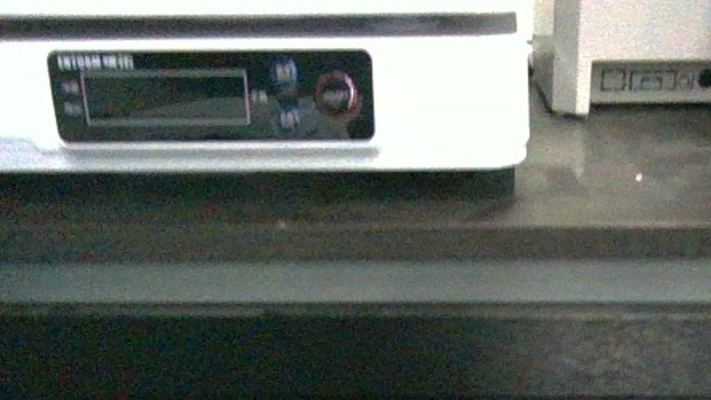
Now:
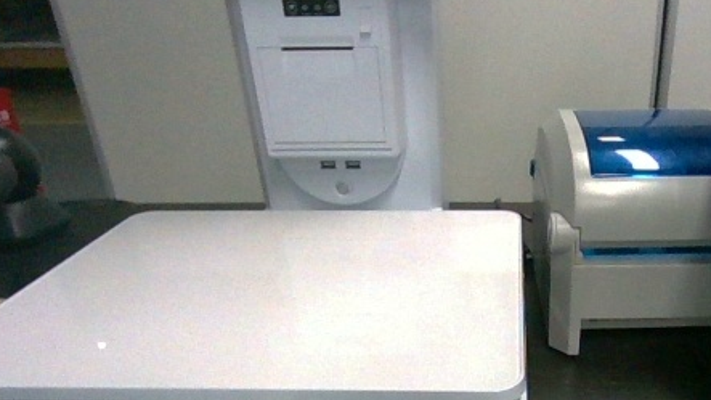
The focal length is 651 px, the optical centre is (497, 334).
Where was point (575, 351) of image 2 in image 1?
[584, 106]
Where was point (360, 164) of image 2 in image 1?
out of view
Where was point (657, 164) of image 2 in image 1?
out of view
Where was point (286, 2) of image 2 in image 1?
out of view
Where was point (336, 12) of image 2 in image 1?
out of view
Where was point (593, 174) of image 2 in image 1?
out of view
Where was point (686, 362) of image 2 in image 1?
out of view
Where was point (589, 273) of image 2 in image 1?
out of view
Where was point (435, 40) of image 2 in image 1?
out of view
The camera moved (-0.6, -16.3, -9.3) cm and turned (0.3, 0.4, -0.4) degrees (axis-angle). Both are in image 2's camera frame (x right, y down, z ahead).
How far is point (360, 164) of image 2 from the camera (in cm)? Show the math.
In image 1: out of view, so can't triangulate
Estimated depth ≈ 63.0 cm
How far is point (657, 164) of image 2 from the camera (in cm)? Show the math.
In image 1: out of view, so can't triangulate
Estimated depth ≈ 48.0 cm
